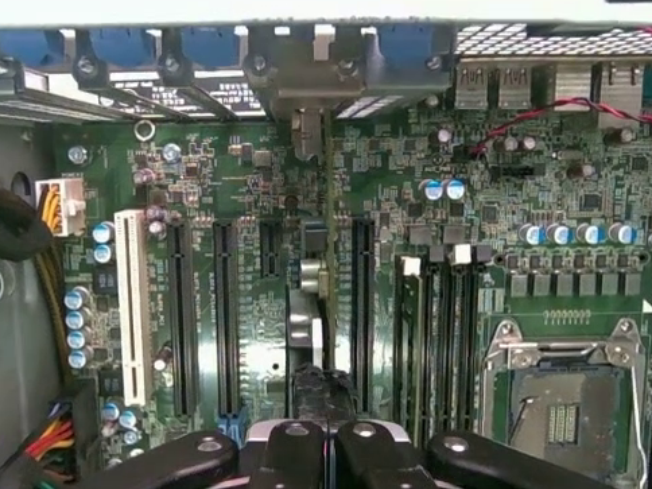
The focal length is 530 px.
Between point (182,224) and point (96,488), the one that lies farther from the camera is point (182,224).
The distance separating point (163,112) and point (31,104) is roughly 0.06m.
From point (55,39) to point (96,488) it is 0.09m.
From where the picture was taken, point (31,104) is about 0.15m away.
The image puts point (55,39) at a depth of 0.11m.
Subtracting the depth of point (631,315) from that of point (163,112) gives -0.05m.
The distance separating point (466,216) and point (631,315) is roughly 0.09m.
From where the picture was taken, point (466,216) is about 0.24m away.
